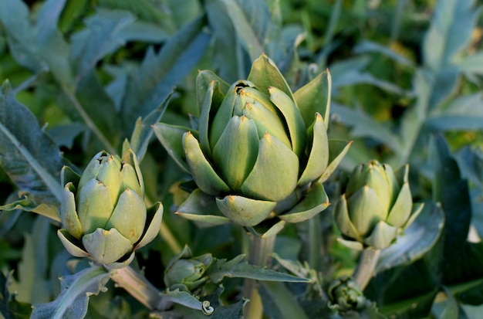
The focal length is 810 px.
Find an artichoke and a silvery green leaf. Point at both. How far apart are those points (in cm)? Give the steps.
Artichoke: at (256, 149), depth ≈ 50.8 cm
Silvery green leaf: at (247, 272), depth ≈ 53.2 cm
Offset across the image ≈ 8.1 cm
Depth offset = 53.2 − 50.8 = 2.4 cm
Straight-line distance = √(offset across the image² + depth offset²) = √(8.1² + 2.4²) = 8.4 cm
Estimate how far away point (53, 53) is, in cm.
77.9
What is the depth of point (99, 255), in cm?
49.6
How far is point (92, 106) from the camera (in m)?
0.77
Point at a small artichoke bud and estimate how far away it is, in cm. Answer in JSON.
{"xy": [107, 211], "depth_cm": 49.3}
